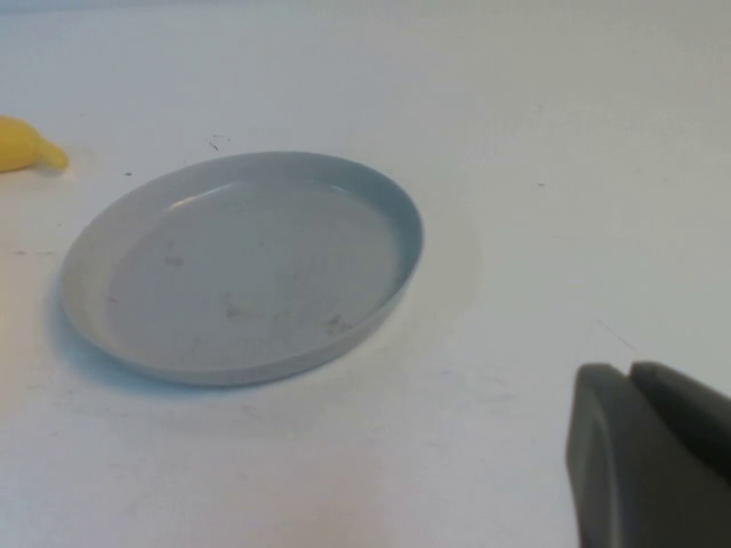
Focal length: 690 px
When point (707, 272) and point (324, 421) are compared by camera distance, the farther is point (707, 272).
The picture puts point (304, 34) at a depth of 64.9 centimeters.
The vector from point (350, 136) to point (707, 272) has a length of 25.4 centimeters.
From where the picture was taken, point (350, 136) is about 49.8 centimeters away.
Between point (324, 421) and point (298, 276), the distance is 10.0 centimeters.
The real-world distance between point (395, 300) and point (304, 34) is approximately 39.8 centimeters.
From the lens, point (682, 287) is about 35.2 centimeters away.
